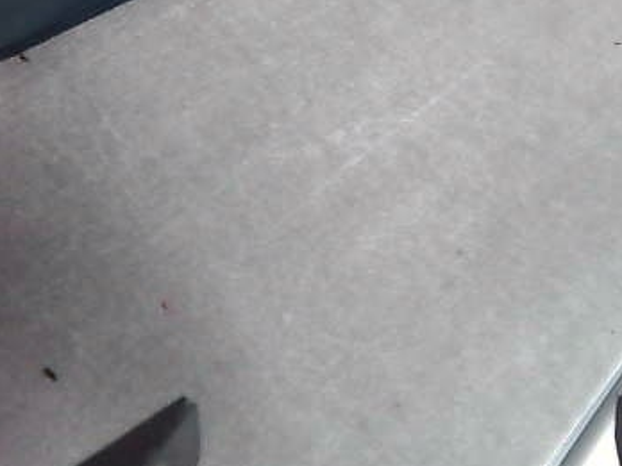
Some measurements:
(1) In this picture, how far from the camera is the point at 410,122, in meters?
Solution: About 0.363 meters from the camera.
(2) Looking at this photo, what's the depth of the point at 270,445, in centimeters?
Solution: Maybe 29.4 centimeters.
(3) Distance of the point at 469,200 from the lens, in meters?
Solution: Somewhere near 0.356 meters.
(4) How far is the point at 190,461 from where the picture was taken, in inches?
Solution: 4.8 inches.
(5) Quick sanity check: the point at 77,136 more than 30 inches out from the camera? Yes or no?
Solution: no
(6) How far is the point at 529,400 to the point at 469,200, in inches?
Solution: Roughly 3.6 inches in a straight line.
